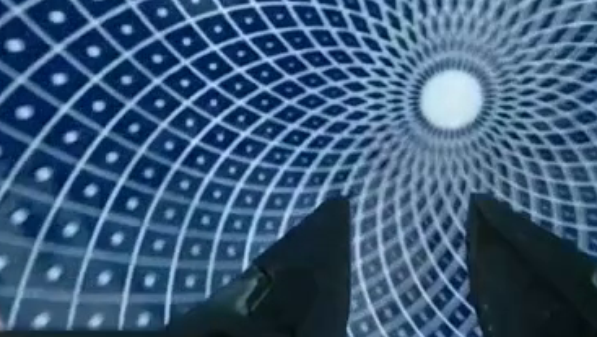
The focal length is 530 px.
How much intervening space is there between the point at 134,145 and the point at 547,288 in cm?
9.3

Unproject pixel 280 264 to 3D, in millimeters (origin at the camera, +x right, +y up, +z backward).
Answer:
(-2, -13, -73)

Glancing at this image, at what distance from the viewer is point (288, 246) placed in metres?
0.079

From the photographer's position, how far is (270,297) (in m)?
0.065

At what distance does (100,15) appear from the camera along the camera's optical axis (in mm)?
116

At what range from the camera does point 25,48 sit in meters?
0.110

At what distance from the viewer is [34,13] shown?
0.358ft

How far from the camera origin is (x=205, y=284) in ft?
0.437

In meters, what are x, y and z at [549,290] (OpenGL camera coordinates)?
(0.034, -0.017, -0.069)

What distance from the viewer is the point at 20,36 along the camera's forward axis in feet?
0.357

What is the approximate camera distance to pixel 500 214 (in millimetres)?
90

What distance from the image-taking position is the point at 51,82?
0.115 m

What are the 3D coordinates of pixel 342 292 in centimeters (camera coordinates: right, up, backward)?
(0.7, -2.0, -8.7)
